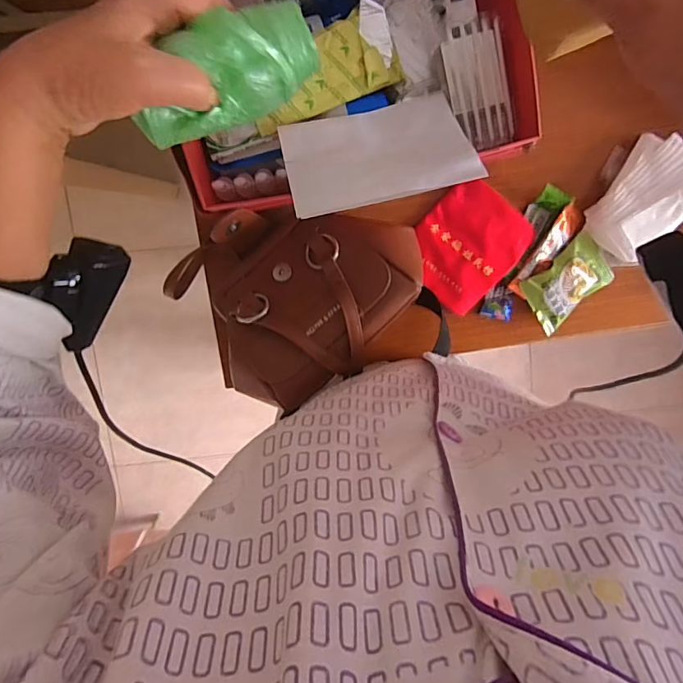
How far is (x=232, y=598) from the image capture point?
20.9 cm

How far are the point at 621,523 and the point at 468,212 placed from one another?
33.1 cm

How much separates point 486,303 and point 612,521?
1.024ft

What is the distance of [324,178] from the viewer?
35.5 centimetres

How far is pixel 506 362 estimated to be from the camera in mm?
1317

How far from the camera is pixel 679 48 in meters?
0.228

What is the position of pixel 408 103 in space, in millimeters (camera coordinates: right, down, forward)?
(59, -212, 392)

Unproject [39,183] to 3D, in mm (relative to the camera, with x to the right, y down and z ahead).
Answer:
(-164, -87, 240)

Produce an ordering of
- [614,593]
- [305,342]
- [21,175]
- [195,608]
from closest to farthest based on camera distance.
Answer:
1. [614,593]
2. [195,608]
3. [21,175]
4. [305,342]

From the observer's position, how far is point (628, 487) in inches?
8.89

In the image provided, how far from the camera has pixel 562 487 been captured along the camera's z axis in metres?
0.229

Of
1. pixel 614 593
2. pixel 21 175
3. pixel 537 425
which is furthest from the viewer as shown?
pixel 537 425

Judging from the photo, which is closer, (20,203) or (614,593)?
(614,593)

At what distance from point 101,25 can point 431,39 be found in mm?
289

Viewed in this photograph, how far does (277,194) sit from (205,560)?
28.9 cm

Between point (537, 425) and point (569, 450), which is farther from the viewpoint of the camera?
point (537, 425)

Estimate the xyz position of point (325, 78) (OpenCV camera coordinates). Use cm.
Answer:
(-1.4, -22.9, 38.0)

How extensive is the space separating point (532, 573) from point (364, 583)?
65 millimetres

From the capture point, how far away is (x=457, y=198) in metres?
0.467

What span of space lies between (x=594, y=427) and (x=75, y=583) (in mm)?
267

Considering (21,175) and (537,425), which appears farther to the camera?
(537,425)

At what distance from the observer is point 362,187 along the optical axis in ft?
1.156

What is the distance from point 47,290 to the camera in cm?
26.7
